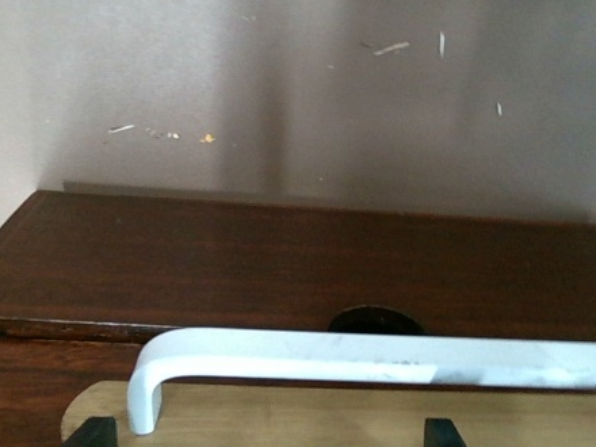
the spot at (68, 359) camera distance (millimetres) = 179
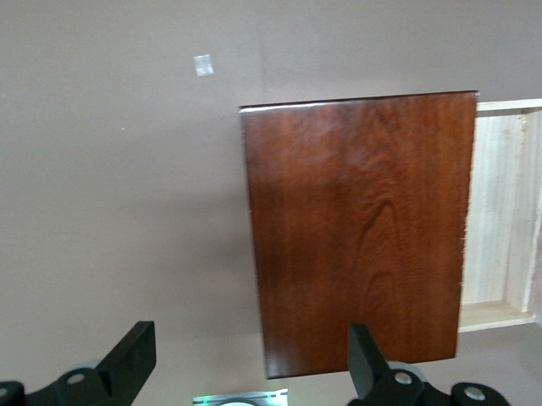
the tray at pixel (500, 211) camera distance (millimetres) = 486
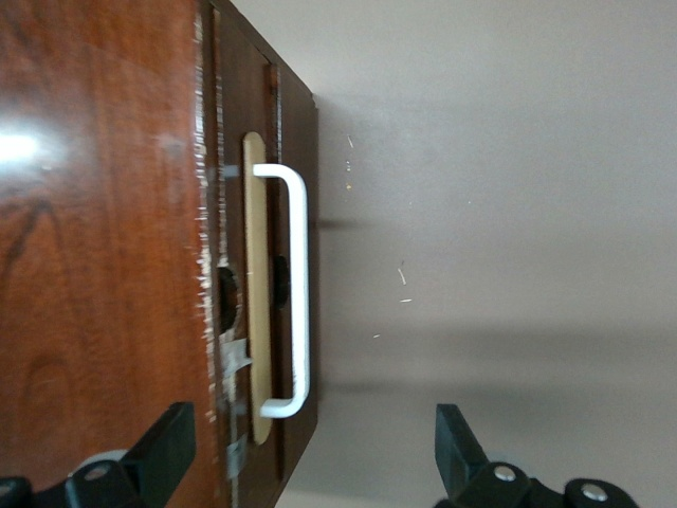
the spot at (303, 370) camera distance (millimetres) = 259
